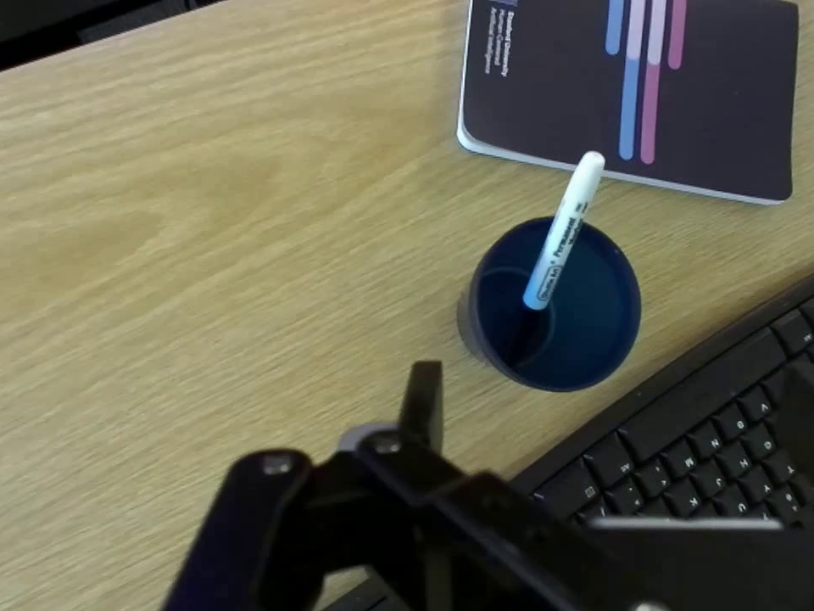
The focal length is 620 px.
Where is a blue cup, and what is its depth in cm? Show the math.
Pixel: (615, 322)
Edge pixels: (479, 264), (632, 345)
Size in pixels = √((632 - 479)² + (345 - 264)²) = 173 px
Physical size ≈ 7.2 cm
Distance from the camera = focal length · physical size / size in pixels = 620 · 7.2 / 173 = 25.8 cm
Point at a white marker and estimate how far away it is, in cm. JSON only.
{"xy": [565, 231], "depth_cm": 25.2}
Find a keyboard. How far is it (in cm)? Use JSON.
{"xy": [716, 449], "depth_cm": 34.4}
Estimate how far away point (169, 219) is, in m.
0.306
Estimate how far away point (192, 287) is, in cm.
30.6
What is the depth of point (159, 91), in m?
0.310
